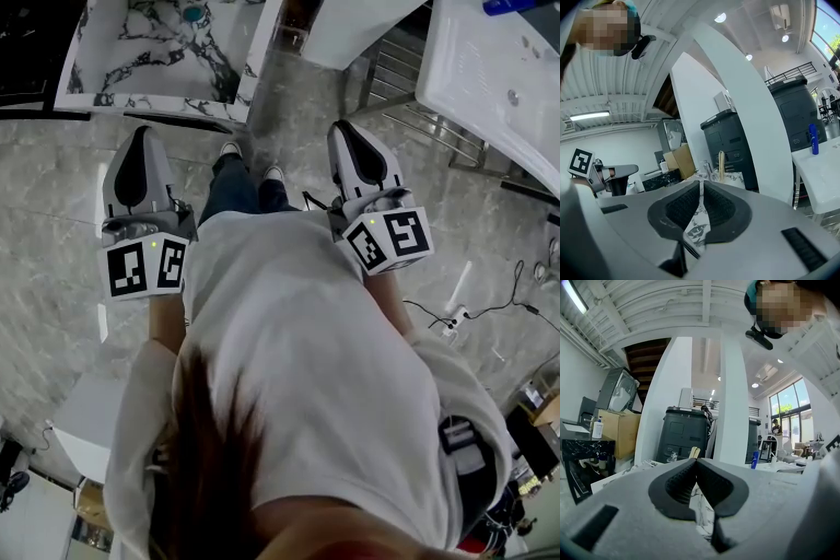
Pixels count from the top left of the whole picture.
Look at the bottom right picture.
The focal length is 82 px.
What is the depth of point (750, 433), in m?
0.90
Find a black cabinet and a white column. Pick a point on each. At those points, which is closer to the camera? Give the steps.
Black cabinet: pixel (685, 433), depth ≈ 89.7 cm
White column: pixel (733, 406), depth ≈ 61.5 cm
Comparison: 61.5 < 89.7
Closer: white column
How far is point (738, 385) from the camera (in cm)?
64.9
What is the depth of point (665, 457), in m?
0.85
